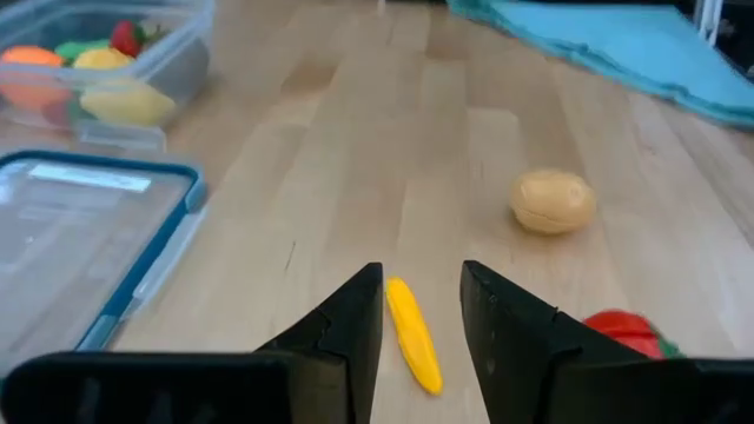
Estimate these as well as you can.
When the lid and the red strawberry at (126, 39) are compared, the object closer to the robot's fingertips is the lid.
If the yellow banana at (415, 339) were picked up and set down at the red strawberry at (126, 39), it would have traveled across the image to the left.
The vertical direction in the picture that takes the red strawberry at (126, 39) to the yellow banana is down.
